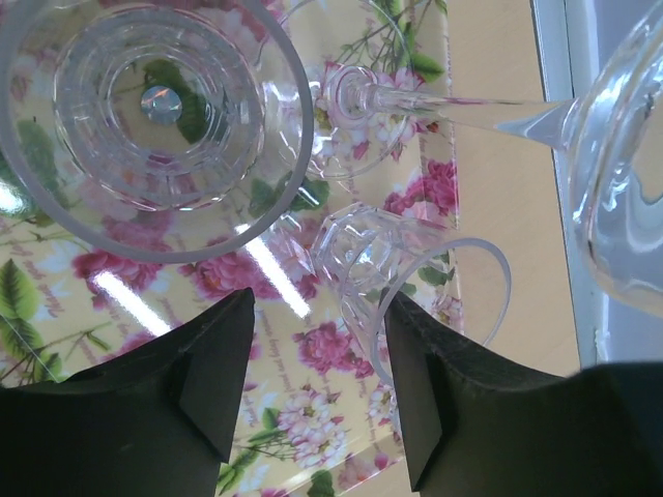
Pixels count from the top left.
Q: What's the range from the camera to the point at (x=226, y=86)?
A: Around 14.9 centimetres
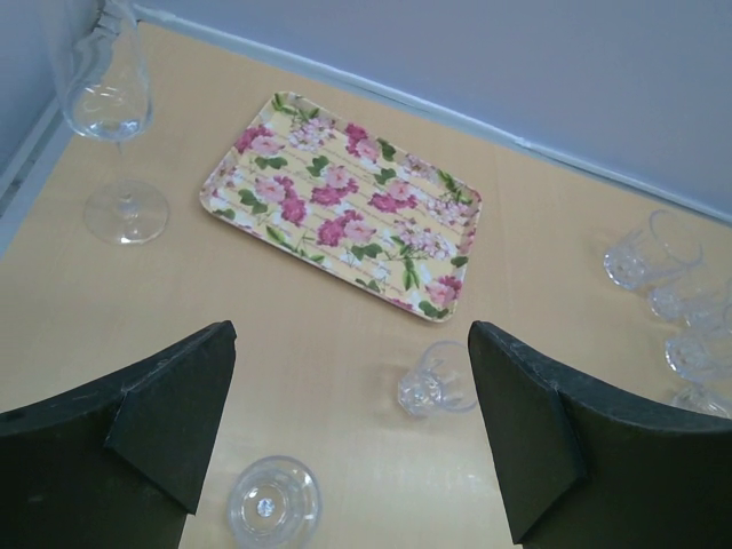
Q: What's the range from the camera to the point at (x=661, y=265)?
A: Around 62.4 centimetres
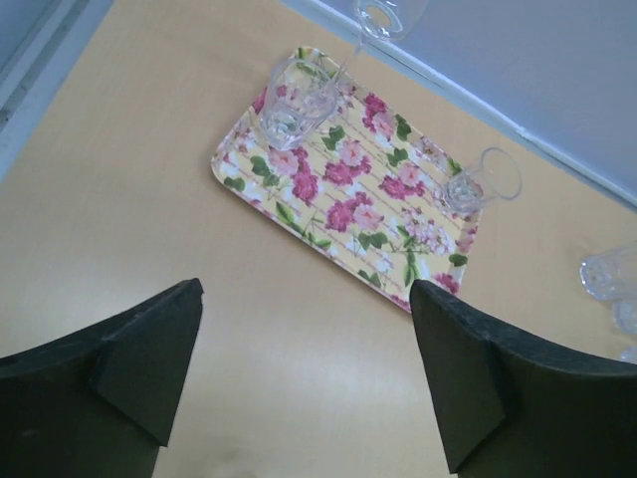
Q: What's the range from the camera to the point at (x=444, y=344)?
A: Around 11.2 centimetres
